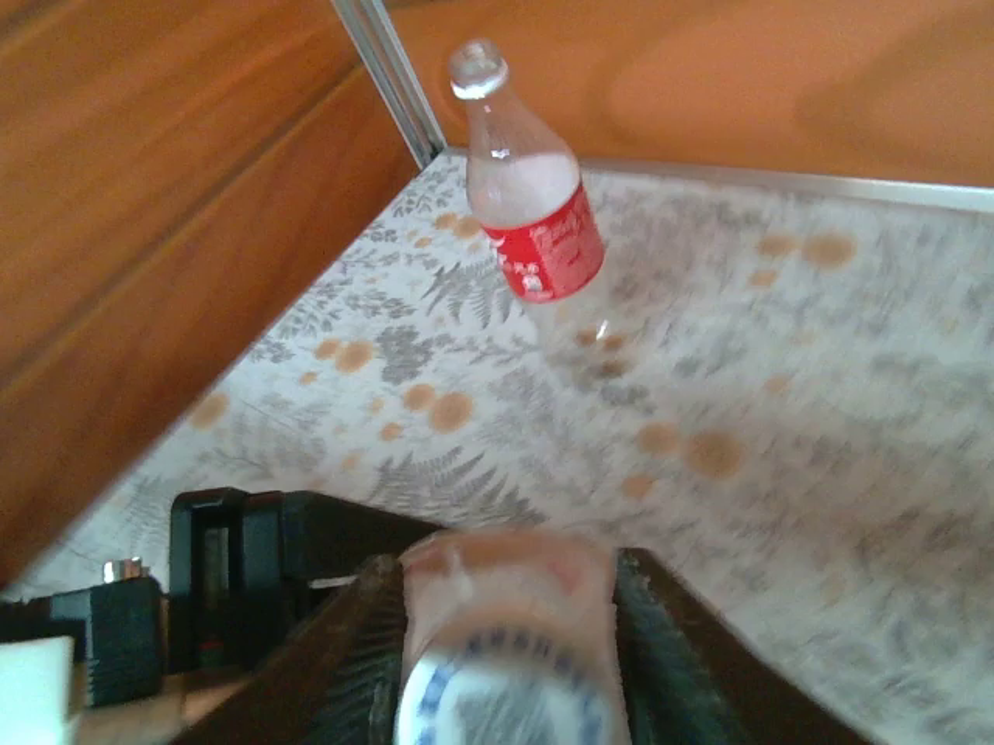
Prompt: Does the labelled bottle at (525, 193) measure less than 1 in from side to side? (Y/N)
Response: N

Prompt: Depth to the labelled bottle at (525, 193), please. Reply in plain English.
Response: The camera sees the labelled bottle at (525, 193) at a depth of 13.7 in.

